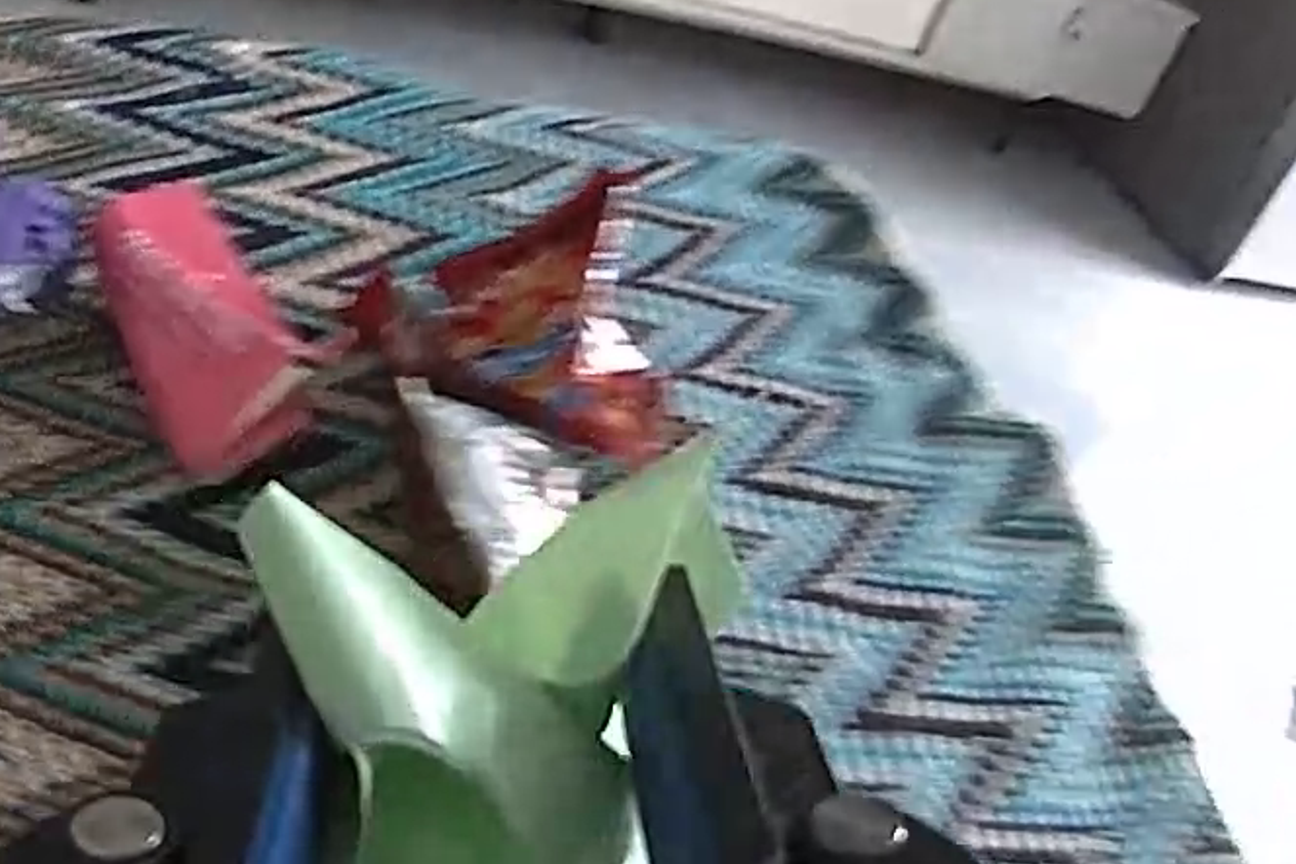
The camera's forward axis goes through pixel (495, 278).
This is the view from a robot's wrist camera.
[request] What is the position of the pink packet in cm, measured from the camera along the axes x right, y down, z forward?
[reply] (-7.0, 1.3, 28.1)
